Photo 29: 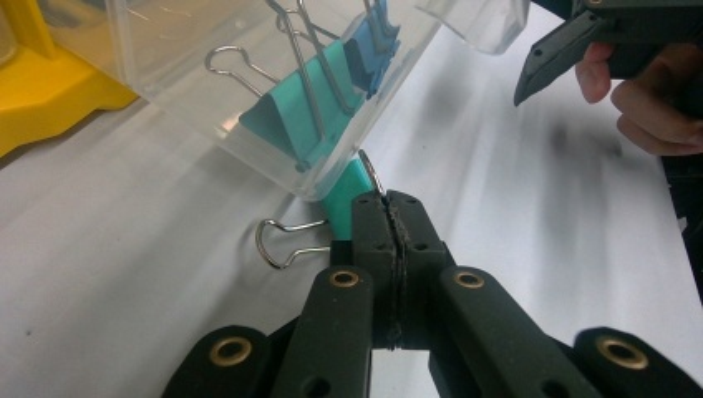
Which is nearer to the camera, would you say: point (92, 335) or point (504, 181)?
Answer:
point (92, 335)
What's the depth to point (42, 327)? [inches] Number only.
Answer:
3.7
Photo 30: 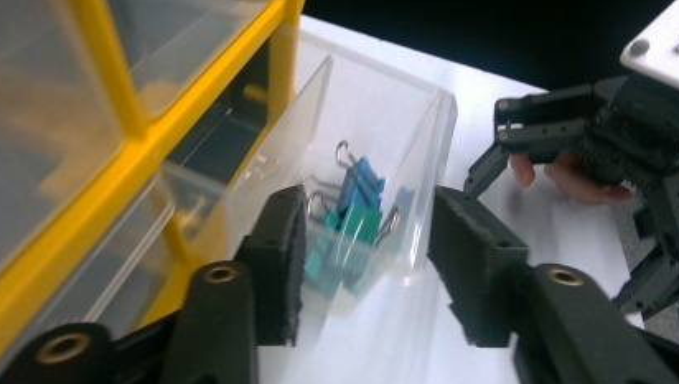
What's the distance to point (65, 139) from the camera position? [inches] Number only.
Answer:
3.5
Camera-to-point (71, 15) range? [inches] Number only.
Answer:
3.2
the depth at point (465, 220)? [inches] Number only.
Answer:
3.4
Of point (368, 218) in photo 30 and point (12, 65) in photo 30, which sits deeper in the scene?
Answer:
point (368, 218) in photo 30
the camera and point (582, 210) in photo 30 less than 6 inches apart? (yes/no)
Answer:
no
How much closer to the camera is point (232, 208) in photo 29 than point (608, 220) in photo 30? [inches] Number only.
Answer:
6.9
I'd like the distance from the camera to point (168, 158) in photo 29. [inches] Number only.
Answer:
5.1
